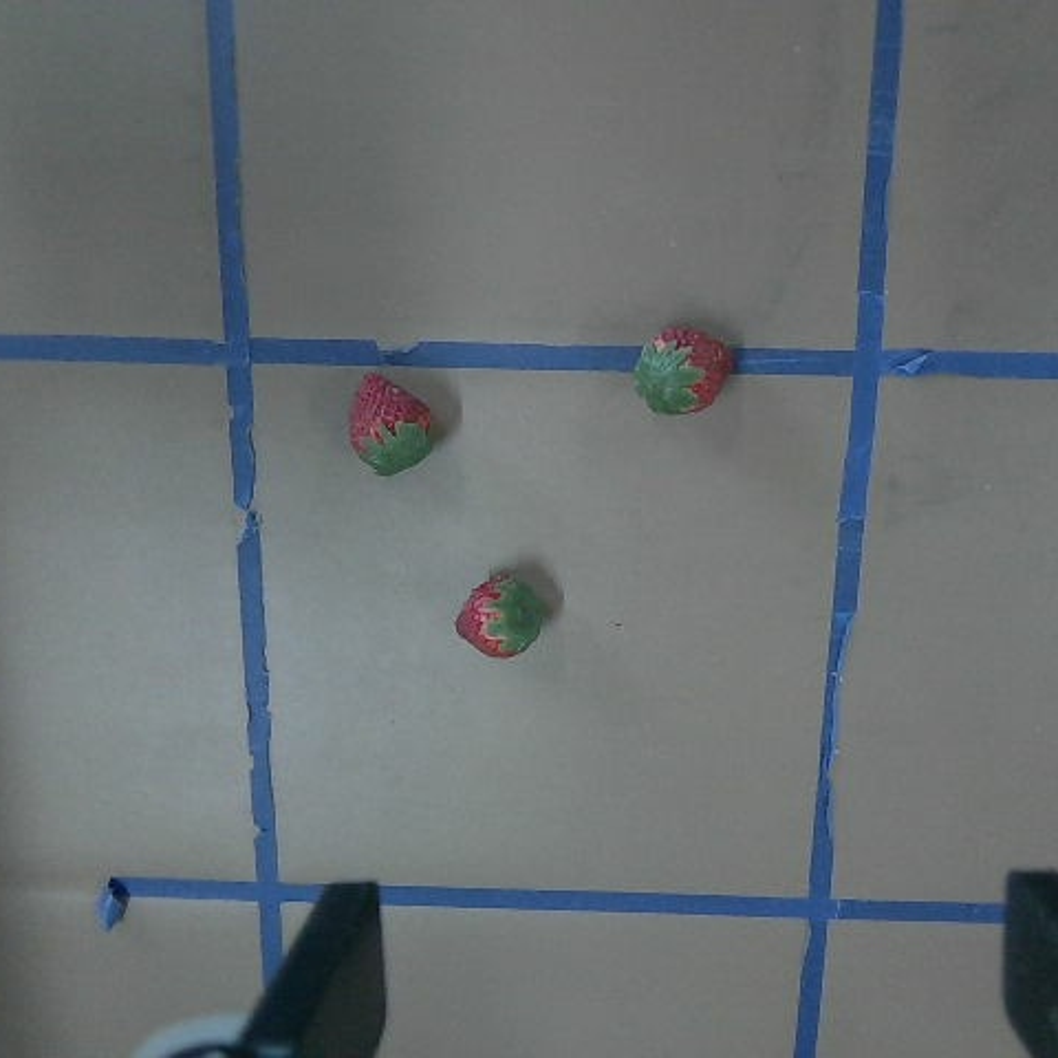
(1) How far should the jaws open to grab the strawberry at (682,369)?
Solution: 3.1 cm
